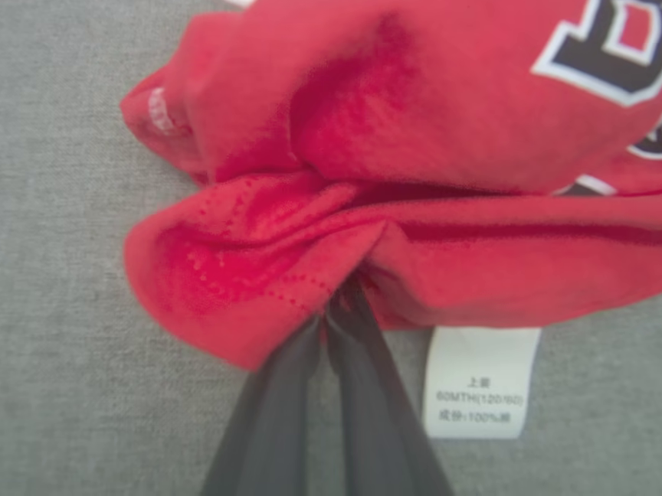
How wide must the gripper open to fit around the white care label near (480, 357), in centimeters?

2.8 centimeters

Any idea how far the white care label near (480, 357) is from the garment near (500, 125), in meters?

0.062 meters

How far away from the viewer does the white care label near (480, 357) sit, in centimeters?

10.0 centimeters

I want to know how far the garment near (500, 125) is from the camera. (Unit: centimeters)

6.8 centimeters

